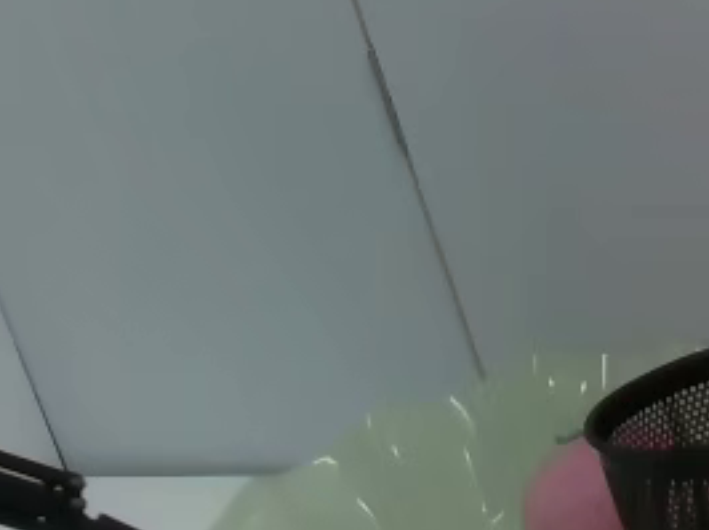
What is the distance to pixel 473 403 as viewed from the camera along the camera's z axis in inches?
27.15

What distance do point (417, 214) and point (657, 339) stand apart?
0.126m

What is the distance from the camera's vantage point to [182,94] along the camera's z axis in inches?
31.74

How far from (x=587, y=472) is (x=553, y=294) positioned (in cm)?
15.1

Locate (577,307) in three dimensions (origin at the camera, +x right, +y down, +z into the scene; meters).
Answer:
(0.092, 0.018, 0.679)

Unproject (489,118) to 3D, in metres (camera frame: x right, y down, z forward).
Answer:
(0.055, -0.060, 0.674)

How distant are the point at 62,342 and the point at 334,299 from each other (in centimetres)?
26.1

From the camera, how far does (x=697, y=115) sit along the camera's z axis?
0.605 m

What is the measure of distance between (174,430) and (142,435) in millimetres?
35

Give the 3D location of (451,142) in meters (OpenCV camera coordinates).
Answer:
(0.041, -0.052, 0.693)

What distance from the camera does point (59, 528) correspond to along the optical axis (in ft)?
1.616

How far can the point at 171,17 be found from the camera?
790 mm

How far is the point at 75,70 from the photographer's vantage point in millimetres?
862

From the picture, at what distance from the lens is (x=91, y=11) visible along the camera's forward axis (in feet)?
2.735

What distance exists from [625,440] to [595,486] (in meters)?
0.092

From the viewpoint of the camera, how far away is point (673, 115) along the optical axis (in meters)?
0.611

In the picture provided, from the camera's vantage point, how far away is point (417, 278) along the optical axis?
740 millimetres

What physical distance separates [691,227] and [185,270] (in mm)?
323
